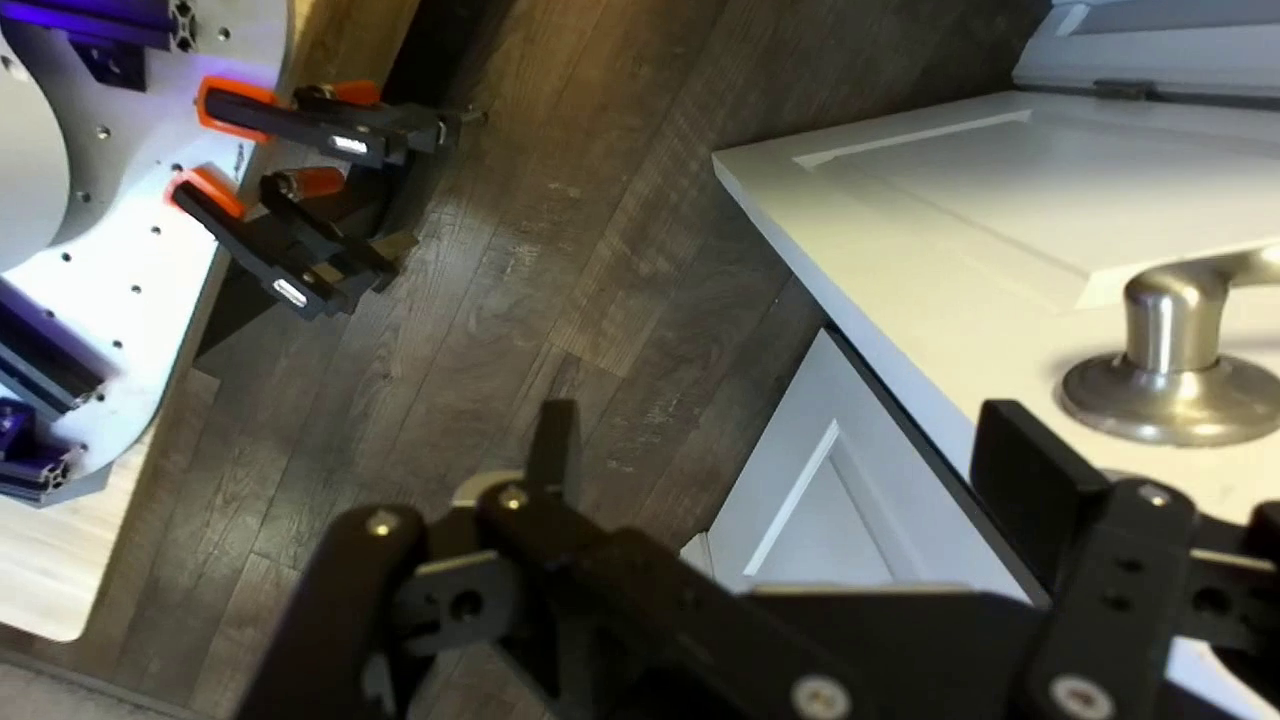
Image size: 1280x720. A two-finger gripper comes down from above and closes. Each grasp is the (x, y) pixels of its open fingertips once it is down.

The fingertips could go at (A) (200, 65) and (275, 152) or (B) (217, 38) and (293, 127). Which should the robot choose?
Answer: A

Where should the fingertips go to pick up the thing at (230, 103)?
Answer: [[230, 151], [241, 69]]

